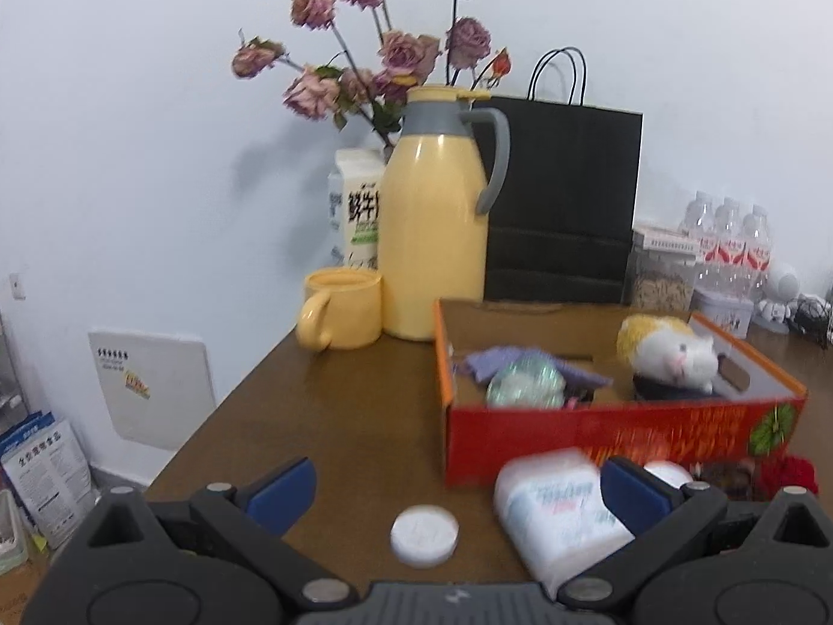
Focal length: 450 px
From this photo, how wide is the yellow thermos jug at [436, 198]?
13.1 cm

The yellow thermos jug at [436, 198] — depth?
49.1 cm

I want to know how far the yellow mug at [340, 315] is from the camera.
50.4 cm

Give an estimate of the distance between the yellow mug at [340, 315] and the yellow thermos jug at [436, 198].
17.3 cm

